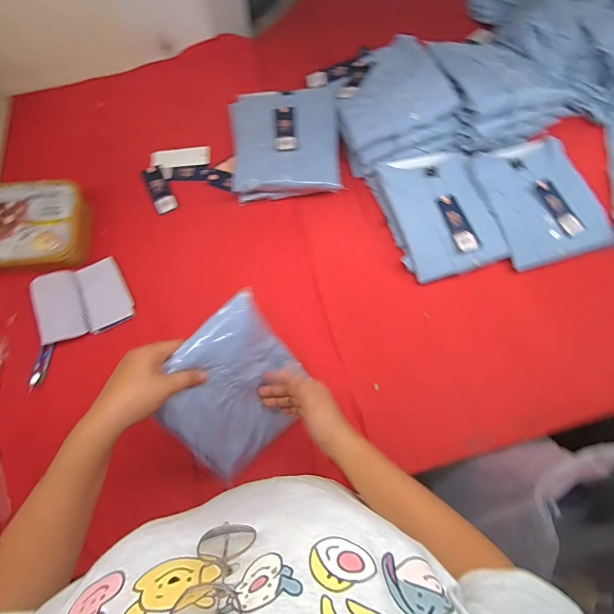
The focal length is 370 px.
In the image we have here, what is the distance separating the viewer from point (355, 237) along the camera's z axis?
756 mm

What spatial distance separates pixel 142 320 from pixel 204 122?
0.554 metres

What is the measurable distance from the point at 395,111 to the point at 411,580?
2.407ft

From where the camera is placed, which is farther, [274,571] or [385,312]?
[385,312]

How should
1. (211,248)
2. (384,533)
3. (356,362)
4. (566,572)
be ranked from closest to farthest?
(384,533), (356,362), (211,248), (566,572)

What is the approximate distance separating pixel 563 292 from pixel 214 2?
3.286ft

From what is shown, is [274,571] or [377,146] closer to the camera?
[274,571]

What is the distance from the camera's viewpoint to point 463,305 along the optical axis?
27.69 inches

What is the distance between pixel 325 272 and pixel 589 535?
868 millimetres

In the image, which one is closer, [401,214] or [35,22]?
[401,214]

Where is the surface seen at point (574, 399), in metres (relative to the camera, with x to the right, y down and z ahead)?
(0.467, 0.161, 0.641)

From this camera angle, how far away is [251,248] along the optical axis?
764 mm

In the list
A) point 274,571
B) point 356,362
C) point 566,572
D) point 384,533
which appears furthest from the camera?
point 566,572

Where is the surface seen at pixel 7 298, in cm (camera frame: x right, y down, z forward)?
(-59.0, -1.7, 72.2)

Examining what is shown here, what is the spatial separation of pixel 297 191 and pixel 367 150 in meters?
0.160

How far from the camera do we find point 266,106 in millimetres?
797

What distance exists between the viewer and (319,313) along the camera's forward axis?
0.726 metres

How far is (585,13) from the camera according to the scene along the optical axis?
33.35 inches

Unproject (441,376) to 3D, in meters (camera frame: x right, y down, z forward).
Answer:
(0.242, 0.126, 0.660)

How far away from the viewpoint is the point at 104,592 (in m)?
0.260

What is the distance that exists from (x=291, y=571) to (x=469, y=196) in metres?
0.719

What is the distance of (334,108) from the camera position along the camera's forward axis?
0.781 metres

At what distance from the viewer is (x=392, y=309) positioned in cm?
71.1
